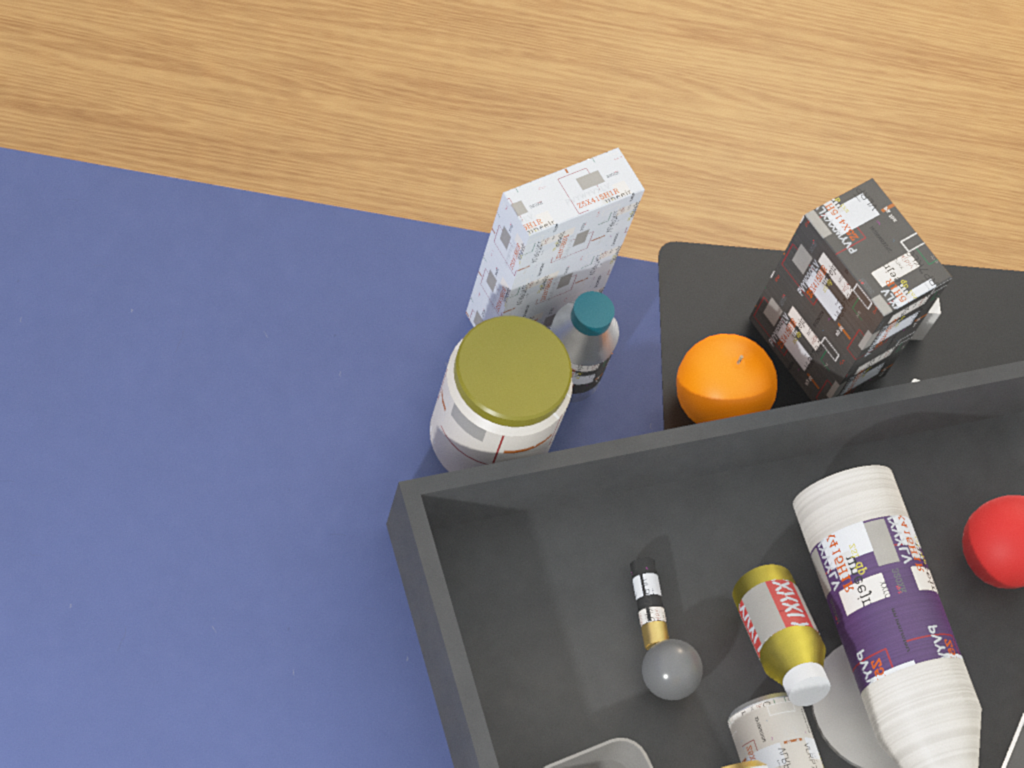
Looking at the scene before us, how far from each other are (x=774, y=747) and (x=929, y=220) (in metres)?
1.186

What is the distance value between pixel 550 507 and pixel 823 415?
0.210 metres

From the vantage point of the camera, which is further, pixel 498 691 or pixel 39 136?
pixel 39 136

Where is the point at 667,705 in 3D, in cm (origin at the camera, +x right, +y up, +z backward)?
(11.0, -22.8, -164.6)

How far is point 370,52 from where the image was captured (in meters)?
2.629

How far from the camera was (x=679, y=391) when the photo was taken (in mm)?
1727

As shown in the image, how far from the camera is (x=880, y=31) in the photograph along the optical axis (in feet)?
9.067

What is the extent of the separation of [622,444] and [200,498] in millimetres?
305

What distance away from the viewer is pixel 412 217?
254.0cm

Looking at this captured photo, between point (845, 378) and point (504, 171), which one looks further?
point (504, 171)

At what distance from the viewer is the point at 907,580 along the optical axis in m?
1.633

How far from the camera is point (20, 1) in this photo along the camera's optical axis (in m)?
2.582

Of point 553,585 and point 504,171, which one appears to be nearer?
point 553,585

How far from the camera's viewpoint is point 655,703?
5.397 feet

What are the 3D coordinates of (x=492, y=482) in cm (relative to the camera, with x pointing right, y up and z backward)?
(-1.4, -6.9, -162.6)

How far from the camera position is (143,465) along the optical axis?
166.6 centimetres

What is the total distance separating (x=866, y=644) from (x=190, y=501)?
49.0 cm
